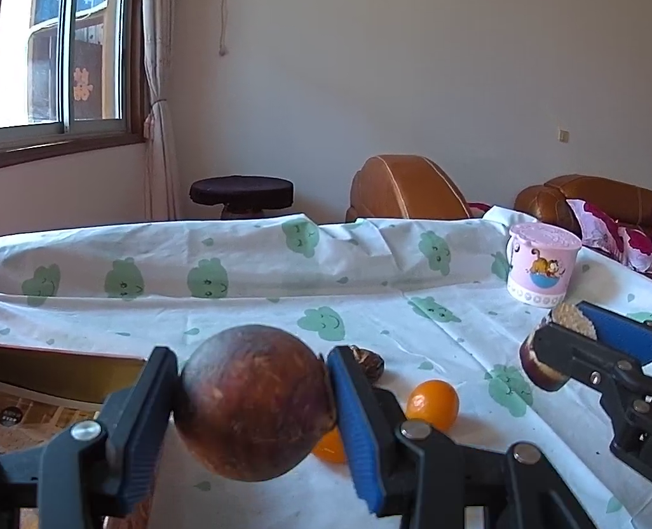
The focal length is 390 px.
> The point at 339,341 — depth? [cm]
Looks like 34.2 cm.
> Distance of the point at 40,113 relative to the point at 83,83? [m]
Just about 0.398 m.
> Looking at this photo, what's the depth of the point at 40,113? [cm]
That's 129.7 cm.
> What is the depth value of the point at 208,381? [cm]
I'd estimate 9.7 cm.
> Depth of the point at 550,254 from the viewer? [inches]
Depth: 16.2 in.
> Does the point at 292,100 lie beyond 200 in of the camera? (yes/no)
No.
